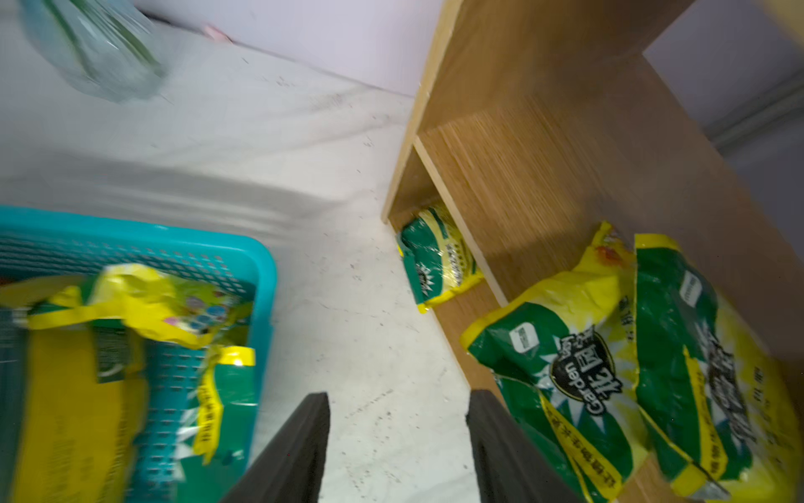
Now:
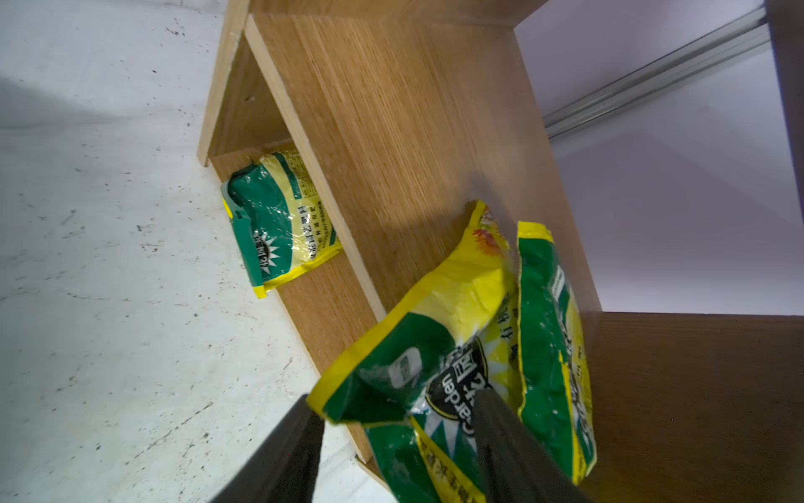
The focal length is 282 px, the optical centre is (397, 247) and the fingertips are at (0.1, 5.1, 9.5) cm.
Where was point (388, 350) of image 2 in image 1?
[509, 321]
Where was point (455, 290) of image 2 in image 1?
[567, 289]
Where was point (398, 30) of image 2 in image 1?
[511, 106]
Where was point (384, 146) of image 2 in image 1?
[505, 191]
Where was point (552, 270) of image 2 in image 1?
[675, 274]
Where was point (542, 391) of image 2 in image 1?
[660, 376]
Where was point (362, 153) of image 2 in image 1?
[488, 199]
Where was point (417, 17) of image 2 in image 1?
[528, 90]
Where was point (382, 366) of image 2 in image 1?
[505, 330]
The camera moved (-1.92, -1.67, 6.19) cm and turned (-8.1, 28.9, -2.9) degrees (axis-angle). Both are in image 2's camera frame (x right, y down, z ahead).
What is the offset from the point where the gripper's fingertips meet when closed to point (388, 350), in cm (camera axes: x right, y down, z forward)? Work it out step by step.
In image 1: (509, 321)
Lens distortion: small
Corrected for the turn = (509, 321) rotated by (8.1, -28.9, 2.9) degrees = (358, 277)
Shift in y = 277 - 350 = -73 px
Pixels from centre = 277 - 247 = 30 px
Depth = (focal length × move down - pixels from centre × move ahead) / shift = (282 × (-1.67) - 30 × 6.19) / (-73) = (-470.94 - 185.7) / (-73) = -656.64 / (-73) = 9.0 cm
Right of the camera ≈ -0.3 cm
Down from the camera ≈ 3.1 cm
From the fingertips = (right, down, depth) - fingertips = (-0.3, 3.1, 9.0) - (0.1, 5.1, 9.5) = (-0.4, -2.0, -0.5) cm
Would the fingertips close on that exact spot? no
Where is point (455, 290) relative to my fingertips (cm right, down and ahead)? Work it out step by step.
In image 1: (567, 289)
Lens distortion: small
Corrected for the turn = (567, 289) rotated by (8.1, -28.9, 2.9) degrees = (406, 249)
Shift in x = 406 - 455 = -49 px
Pixels from centre = 406 - 397 = 9 px
Depth = (focal length × move right - pixels from centre × move ahead) / shift = (282 × (-1.92) - 9 × 6.19) / (-49) = (-541.44 - 55.71) / (-49) = -597.15 / (-49) = 12.2 cm
Right of the camera = (x - centre x) × depth / focal length = (455 - 397) × 12.2 / 282 = 2.5 cm
Down from the camera = (y - centre y) × depth / focal length = (290 - 247) × 12.2 / 282 = 1.9 cm
From the fingertips = (right, down, depth) - fingertips = (2.5, 1.9, 12.2) - (0.1, 5.1, 9.5) = (2.4, -3.2, 2.7) cm
Would the fingertips close on that exact spot? no
